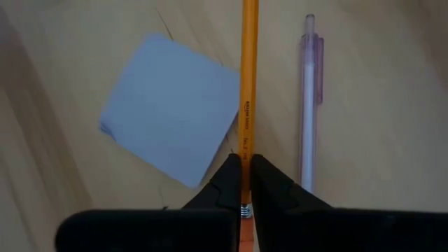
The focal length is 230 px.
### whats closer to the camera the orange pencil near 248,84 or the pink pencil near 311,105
The nearer one is the orange pencil.

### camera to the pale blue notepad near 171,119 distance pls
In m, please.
Roughly 0.139 m.

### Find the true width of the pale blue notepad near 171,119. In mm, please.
78 mm, roughly.

